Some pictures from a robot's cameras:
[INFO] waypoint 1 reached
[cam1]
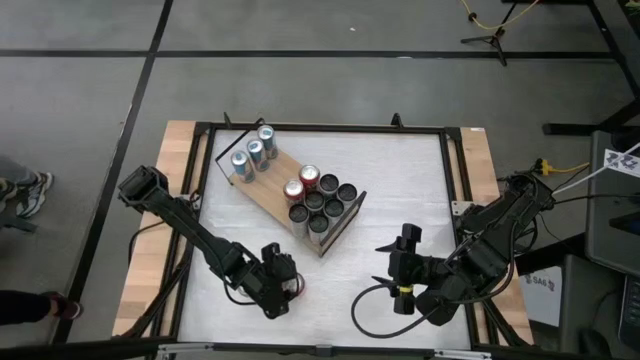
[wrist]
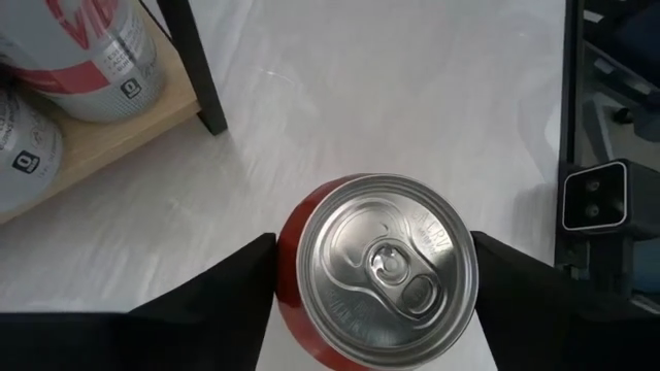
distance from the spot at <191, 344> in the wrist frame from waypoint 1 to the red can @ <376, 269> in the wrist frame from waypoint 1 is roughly two inches
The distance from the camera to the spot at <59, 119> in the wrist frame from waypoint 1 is six inches.
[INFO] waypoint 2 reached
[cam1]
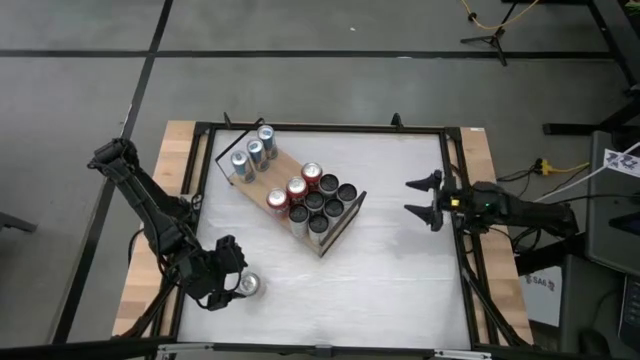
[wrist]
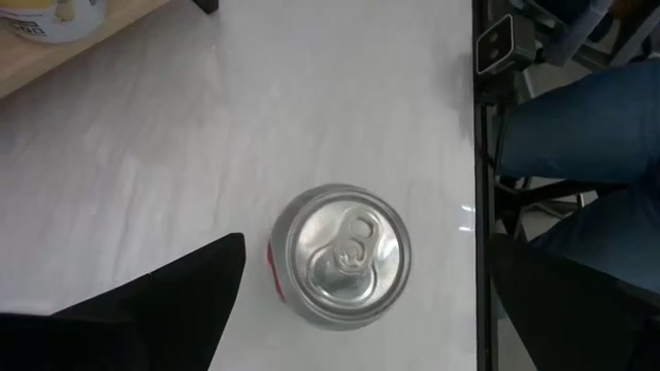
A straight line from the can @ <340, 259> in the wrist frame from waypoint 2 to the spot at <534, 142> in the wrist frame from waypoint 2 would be twenty-seven inches long.
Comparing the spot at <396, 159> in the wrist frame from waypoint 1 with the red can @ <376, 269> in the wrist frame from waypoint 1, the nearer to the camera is the red can @ <376, 269> in the wrist frame from waypoint 1.
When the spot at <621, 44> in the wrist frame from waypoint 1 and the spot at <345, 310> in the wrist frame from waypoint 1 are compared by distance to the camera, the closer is the spot at <345, 310> in the wrist frame from waypoint 1.
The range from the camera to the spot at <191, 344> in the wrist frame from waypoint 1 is two inches.
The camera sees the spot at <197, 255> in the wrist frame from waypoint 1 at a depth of eight inches.
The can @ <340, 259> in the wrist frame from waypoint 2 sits five inches from the camera.
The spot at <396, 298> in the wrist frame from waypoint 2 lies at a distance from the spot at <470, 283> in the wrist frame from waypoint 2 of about seven inches.
